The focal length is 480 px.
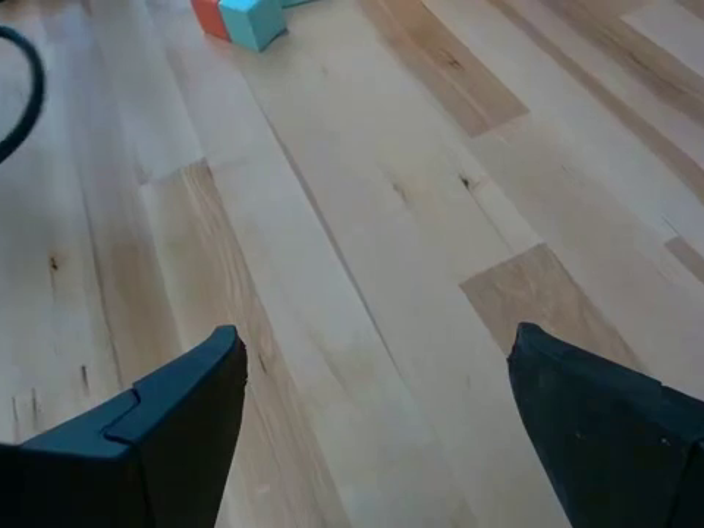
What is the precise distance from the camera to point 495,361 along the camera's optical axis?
0.203 meters

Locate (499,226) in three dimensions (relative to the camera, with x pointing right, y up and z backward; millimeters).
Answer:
(72, 18, -236)

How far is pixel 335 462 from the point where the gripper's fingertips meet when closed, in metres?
0.102

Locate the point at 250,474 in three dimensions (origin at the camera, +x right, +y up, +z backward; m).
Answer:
(-0.042, -0.087, -0.193)

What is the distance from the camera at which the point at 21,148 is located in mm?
318

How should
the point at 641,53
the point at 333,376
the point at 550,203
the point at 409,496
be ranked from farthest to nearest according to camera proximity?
the point at 641,53
the point at 550,203
the point at 333,376
the point at 409,496

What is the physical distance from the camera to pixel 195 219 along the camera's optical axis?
10.42 inches

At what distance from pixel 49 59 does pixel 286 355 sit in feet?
1.089

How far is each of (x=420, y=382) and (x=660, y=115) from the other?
194 mm

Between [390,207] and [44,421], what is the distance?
0.198m

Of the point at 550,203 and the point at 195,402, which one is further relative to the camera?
the point at 550,203

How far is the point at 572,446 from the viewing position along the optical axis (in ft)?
0.274

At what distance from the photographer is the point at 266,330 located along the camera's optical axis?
225mm

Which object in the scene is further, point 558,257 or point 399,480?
point 558,257

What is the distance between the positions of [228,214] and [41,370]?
123 millimetres

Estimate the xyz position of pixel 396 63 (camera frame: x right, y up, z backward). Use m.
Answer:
(0.028, 0.128, -0.306)

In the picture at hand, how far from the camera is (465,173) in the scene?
0.255m

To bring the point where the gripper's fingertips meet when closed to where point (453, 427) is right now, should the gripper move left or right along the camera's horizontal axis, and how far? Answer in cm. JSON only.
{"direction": "right", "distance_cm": 3.5}

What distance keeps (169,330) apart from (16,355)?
0.084 m

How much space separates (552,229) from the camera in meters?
0.232

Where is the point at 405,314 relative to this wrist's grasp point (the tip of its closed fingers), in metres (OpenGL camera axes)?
(0.019, -0.003, -0.110)

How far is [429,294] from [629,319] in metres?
0.085

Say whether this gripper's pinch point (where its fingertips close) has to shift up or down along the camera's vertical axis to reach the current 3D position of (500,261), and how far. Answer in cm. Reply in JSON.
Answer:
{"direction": "up", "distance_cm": 2.1}

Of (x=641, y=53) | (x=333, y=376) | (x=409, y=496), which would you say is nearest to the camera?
(x=409, y=496)

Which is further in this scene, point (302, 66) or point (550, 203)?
point (302, 66)

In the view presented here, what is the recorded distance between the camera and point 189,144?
0.971 ft

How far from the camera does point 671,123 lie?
25.3 centimetres
